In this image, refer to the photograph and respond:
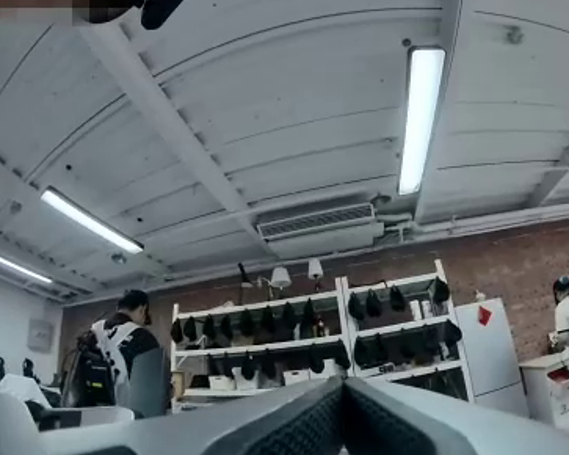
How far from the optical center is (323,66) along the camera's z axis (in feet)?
4.97

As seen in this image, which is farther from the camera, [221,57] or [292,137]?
[292,137]

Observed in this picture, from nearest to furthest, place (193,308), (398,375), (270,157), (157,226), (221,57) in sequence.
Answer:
(221,57) < (398,375) < (270,157) < (157,226) < (193,308)

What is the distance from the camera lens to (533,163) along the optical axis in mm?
1887

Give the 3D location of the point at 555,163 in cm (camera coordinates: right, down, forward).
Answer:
(329.7, -99.6, 176.1)

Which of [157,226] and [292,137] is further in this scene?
[157,226]

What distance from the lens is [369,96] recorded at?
1669 millimetres

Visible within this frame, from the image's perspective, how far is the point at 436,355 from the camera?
1698 millimetres

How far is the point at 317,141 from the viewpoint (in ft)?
6.84

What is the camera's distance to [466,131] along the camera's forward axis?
176.6 cm

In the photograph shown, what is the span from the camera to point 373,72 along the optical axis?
150.2 cm

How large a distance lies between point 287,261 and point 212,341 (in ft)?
4.81

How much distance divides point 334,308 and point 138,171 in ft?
8.49

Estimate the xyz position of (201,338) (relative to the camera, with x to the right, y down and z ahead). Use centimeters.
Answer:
(-107.2, 131.1, 274.8)

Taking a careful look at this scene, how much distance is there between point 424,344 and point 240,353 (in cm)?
187.1

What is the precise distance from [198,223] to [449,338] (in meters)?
2.92

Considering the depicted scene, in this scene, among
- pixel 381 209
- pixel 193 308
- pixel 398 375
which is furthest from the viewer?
pixel 193 308

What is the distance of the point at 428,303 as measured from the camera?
1.94 meters

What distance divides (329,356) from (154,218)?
2718 millimetres

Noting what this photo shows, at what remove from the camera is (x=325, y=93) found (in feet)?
5.56

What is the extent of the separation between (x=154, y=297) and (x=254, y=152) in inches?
133.64

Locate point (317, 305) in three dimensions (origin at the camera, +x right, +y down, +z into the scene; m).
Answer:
(0.346, 0.860, 2.521)

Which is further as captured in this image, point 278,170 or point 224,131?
point 278,170
